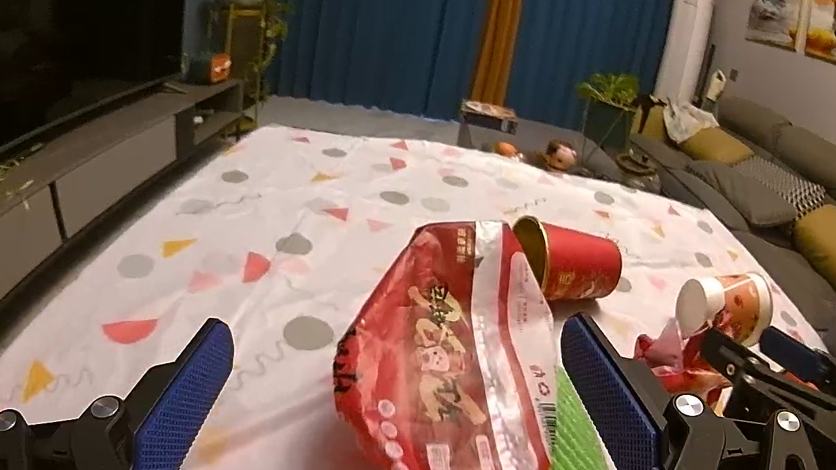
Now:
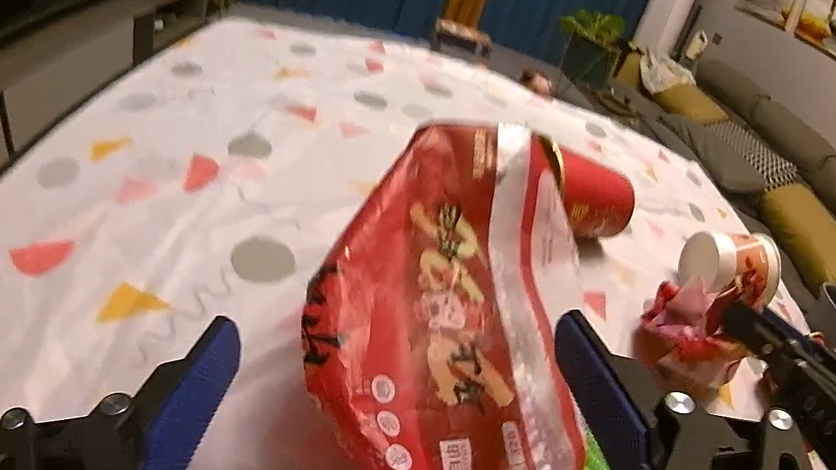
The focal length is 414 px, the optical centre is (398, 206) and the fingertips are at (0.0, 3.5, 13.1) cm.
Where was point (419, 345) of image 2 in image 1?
[414, 381]
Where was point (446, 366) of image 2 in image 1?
[433, 395]
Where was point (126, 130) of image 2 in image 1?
[190, 231]
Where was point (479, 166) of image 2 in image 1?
[461, 254]
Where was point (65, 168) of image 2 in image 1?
[142, 261]
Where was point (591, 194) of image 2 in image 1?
[576, 263]
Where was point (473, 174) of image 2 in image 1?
[457, 261]
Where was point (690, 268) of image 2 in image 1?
[685, 312]
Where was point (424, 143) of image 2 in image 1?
[419, 241]
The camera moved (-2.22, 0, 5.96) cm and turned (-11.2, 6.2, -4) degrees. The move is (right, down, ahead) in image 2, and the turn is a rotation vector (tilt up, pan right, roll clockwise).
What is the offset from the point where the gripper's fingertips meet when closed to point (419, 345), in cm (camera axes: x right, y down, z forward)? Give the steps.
Same point in image 1: (414, 381)
Lens distortion: small
With the camera's turn undone = (414, 381) rotated by (11.2, -6.2, 4) degrees = (361, 291)
Parallax in x = 361 − 419 = -58 px
Pixels from centre = 361 − 398 = -37 px
Depth = (focal length × move right − pixels from centre × move ahead) / parallax = (414 × (-2.22) − (-37) × 5.96) / (-58) = (-919.08 − (-220.52)) / (-58) = -698.56 / (-58) = 12.0 cm
Right of the camera ≈ 0.6 cm
Down from the camera ≈ 4.2 cm
Offset = (right, down, depth) − fingertips = (0.6, 4.2, 12.0) − (0.0, 3.5, 13.1) = (0.6, 0.7, -1.1) cm
Is that point where the fingertips would close? yes
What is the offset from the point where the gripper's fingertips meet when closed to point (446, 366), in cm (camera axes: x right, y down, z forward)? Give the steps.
Same point in image 1: (433, 395)
Lens distortion: small
With the camera's turn undone = (433, 395) rotated by (11.2, -6.2, 4) degrees = (378, 304)
Parallax in x = 378 − 446 = -68 px
Pixels from centre = 378 − 398 = -20 px
Depth = (focal length × move right − pixels from centre × move ahead) / parallax = (414 × (-2.22) − (-20) × 5.96) / (-68) = (-919.08 − (-119.2)) / (-68) = -799.88 / (-68) = 11.8 cm
Right of the camera ≈ 1.5 cm
Down from the camera ≈ 4.8 cm
Offset = (right, down, depth) − fingertips = (1.5, 4.8, 11.8) − (0.0, 3.5, 13.1) = (1.5, 1.3, -1.3) cm
Is that point where the fingertips would close? yes
